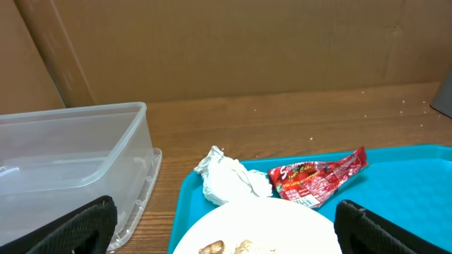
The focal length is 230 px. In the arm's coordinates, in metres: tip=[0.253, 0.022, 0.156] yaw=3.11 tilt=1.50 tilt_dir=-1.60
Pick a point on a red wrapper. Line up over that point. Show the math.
Red wrapper: pixel (306, 182)
Going straight down, the gripper lands: below the picture
Offset right in the picture ≈ 0.096 m
Offset up in the picture ≈ 0.164 m
Picture right, in the arm's axes = (cos(yaw), sin(yaw)) = (cos(3.11), sin(3.11)) = (-1.000, 0.032)
Picture up, in the arm's axes = (-sin(yaw), cos(yaw)) = (-0.032, -1.000)
Move = offset right × picture right + offset up × picture up = 0.096 × (-1.000, 0.032) + 0.164 × (-0.032, -1.000) = (-0.101, -0.161) m
Goal = tip + move = (0.253, 0.022) + (-0.101, -0.161) = (0.152, -0.139) m
Distance to move = √((-0.101)² + (-0.161)²) = 0.190 m
Lined up before the move (within 0.02 m)? 0.190 ≥ 0.02, so no
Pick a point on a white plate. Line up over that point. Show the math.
White plate: pixel (275, 222)
Going straight down, the gripper lands: below the picture
Offset right in the picture ≈ 0.043 m
Offset up in the picture ≈ 0.102 m
Picture right, in the arm's axes = (cos(yaw), sin(yaw)) = (cos(3.11), sin(3.11)) = (-1.000, 0.032)
Picture up, in the arm's axes = (-sin(yaw), cos(yaw)) = (-0.032, -1.000)
Move = offset right × picture right + offset up × picture up = 0.043 × (-1.000, 0.032) + 0.102 × (-0.032, -1.000) = (-0.046, -0.101) m
Goal = tip + move = (0.253, 0.022) + (-0.046, -0.101) = (0.207, -0.079) m
Distance to move = √((-0.046)² + (-0.101)²) = 0.111 m
Lined up before the move (within 0.02 m)? 0.111 ≥ 0.02, so no
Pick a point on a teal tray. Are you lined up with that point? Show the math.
Teal tray: pixel (400, 187)
Going straight down, the gripper lands: below the picture
Offset right in the picture ≈ 0.216 m
Offset up in the picture ≈ 0.154 m
Picture right, in the arm's axes = (cos(yaw), sin(yaw)) = (cos(3.11), sin(3.11)) = (-1.000, 0.032)
Picture up, in the arm's axes = (-sin(yaw), cos(yaw)) = (-0.032, -1.000)
Move = offset right × picture right + offset up × picture up = 0.216 × (-1.000, 0.032) + 0.154 × (-0.032, -1.000) = (-0.221, -0.147) m
Goal = tip + move = (0.253, 0.022) + (-0.221, -0.147) = (0.032, -0.125) m
Distance to move = √((-0.221)² + (-0.147)²) = 0.265 m
Lined up (within 0.02 m)? 0.265 ≥ 0.02, so no
